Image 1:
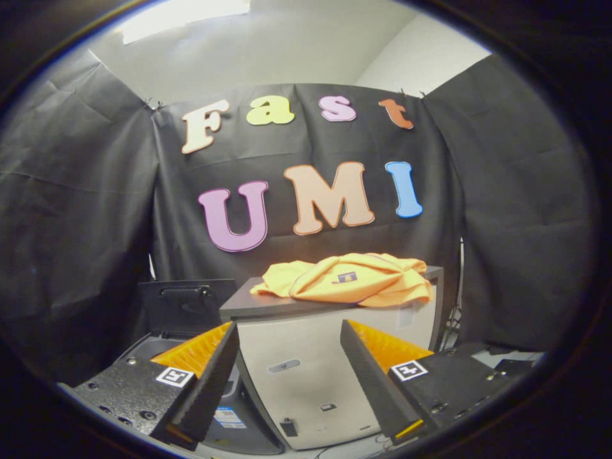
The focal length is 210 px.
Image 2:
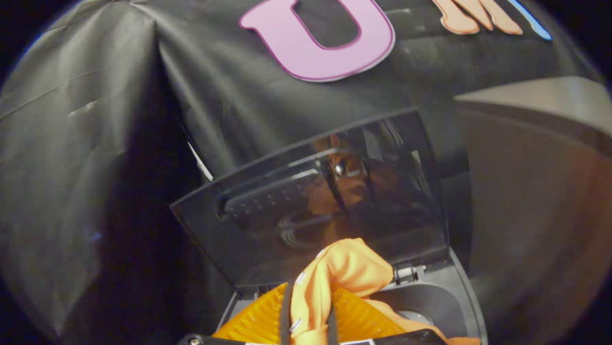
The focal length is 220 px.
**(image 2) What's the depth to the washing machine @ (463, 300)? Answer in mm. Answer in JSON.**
{"result_mm": 158}

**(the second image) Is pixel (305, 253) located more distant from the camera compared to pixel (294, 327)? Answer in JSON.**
{"result": true}

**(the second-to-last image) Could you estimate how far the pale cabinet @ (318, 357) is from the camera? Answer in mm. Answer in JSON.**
{"result_mm": 274}

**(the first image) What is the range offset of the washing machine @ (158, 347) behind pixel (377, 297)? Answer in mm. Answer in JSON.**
{"result_mm": 155}

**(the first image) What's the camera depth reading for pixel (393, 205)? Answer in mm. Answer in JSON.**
{"result_mm": 853}

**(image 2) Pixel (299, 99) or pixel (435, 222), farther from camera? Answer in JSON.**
{"result": "pixel (299, 99)"}

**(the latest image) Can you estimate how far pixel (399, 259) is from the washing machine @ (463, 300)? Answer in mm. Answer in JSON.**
{"result_mm": 112}

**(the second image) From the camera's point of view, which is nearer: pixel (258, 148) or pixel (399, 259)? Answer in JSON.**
{"result": "pixel (399, 259)"}

